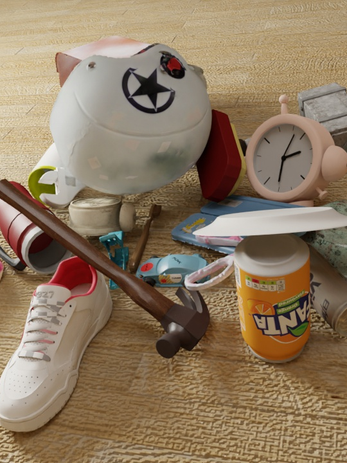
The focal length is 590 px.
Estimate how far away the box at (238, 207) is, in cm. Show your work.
Edge pixels: (172, 237), (297, 206)
Physical size across the line of sight ≈ 18.4 cm
Size in the image = √((297 − 172)² + (237 − 206)²) = 129 px
Distance from the camera = focal length × physical size / size in the image = 590 × 18.4 / 129 = 84.2 cm
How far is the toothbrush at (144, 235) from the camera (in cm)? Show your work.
Edge pixels: (158, 204), (130, 272)
Physical size across the line of sight ≈ 11.4 cm
Size in the image = √((158 − 130)² + (272 − 204)²) = 74 px
Distance from the camera = focal length × physical size / size in the image = 590 × 11.4 / 74 = 90.9 cm
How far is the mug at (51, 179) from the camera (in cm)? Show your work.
Edge pixels: (40, 157), (67, 204)
Physical size across the line of sight ≈ 9.7 cm
Size in the image = √((67 − 40)² + (204 − 157)²) = 54 px
Distance from the camera = focal length × physical size / size in the image = 590 × 9.7 / 54 = 106.0 cm
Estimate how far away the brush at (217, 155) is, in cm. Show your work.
Edge pixels: (228, 116), (204, 198)
Physical size across the line of sight ≈ 13.7 cm
Size in the image = √((228 − 204)² + (198 − 116)²) = 85 px
Distance from the camera = focal length × physical size / size in the image = 590 × 13.7 / 85 = 95.1 cm
